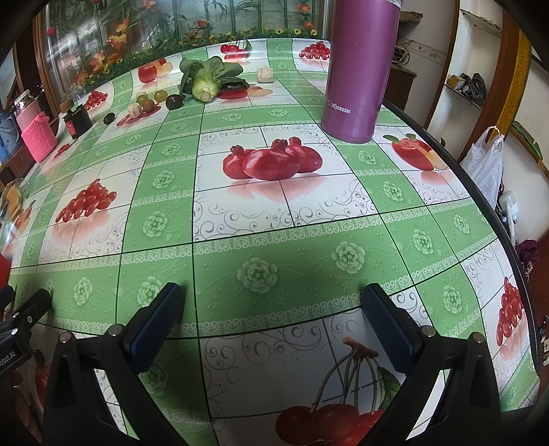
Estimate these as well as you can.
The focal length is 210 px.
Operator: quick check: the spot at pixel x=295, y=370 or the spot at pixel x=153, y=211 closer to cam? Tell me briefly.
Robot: Going with the spot at pixel x=295, y=370.
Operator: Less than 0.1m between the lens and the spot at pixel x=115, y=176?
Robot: no
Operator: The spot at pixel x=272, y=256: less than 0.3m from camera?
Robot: yes
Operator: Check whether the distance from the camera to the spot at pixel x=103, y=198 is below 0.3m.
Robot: yes
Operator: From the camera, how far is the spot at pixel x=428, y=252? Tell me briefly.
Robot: That's 0.124m.
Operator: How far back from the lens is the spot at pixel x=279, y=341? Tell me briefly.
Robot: It's roughly 0.094m from the lens.
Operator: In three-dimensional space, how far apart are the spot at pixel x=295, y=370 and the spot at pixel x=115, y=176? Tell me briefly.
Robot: That's roughly 0.228m.
